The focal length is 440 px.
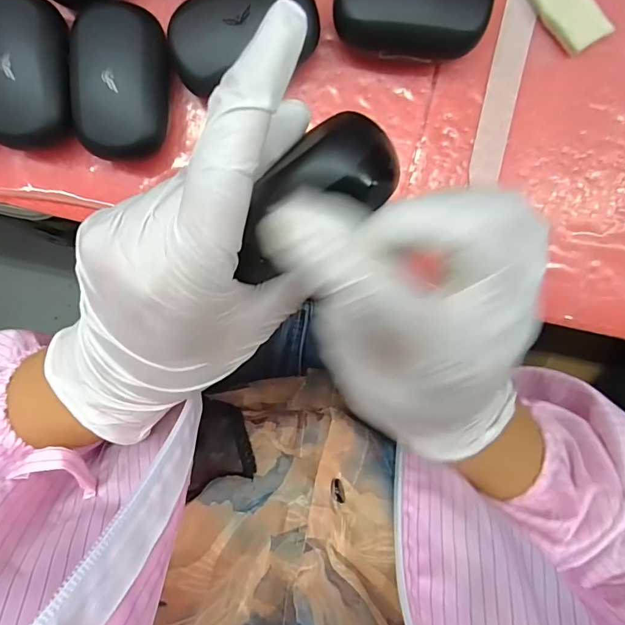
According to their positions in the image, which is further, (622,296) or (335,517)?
(622,296)

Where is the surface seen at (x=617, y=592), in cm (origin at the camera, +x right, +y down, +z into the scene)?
(15.3, 14.2, 23.6)

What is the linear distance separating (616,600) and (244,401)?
0.222 m

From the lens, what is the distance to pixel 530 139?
0.280 meters

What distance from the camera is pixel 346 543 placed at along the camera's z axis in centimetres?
19.9

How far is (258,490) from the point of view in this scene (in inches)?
7.42

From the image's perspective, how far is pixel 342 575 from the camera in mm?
189

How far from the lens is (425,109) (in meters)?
0.278

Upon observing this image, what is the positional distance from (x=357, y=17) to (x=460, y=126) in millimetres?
91

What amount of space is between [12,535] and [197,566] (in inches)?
2.91

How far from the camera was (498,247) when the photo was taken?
0.140 m

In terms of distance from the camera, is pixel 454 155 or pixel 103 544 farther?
pixel 454 155

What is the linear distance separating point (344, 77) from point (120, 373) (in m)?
0.225

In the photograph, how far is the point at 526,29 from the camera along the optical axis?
270mm

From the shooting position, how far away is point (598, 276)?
11.68 inches

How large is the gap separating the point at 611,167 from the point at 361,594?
0.927ft

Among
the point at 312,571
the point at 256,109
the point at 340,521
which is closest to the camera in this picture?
the point at 256,109

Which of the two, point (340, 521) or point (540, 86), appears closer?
point (340, 521)

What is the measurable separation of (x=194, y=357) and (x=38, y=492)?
108mm

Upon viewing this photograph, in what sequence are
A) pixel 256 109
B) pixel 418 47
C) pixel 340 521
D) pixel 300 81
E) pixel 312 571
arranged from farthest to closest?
pixel 300 81 → pixel 418 47 → pixel 340 521 → pixel 312 571 → pixel 256 109

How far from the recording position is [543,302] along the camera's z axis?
0.304 m

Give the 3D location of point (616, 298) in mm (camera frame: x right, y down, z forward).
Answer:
(197, -9, 301)

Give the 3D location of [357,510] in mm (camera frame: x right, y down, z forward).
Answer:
(21, 94, 212)
